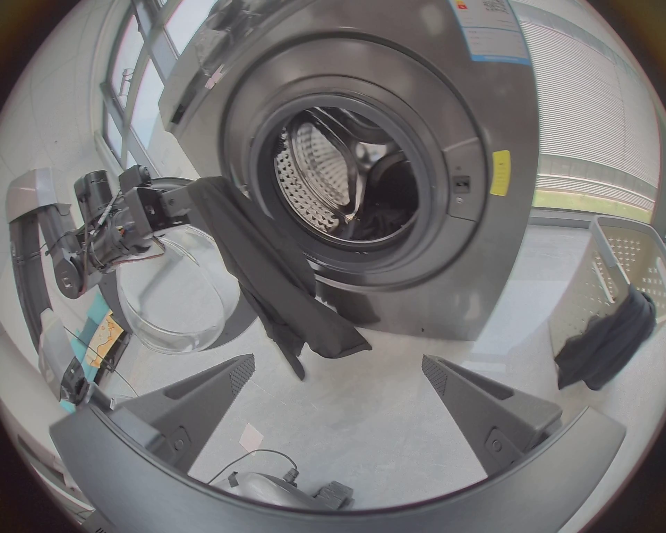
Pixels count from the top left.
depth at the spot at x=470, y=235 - 22 centimeters
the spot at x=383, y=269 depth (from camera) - 35 centimeters
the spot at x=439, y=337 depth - 46 centimeters
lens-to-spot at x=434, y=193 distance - 21 centimeters
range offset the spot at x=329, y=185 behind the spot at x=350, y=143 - 12 centimeters
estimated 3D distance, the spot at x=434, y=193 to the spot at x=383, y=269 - 18 centimeters
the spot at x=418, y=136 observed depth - 16 centimeters
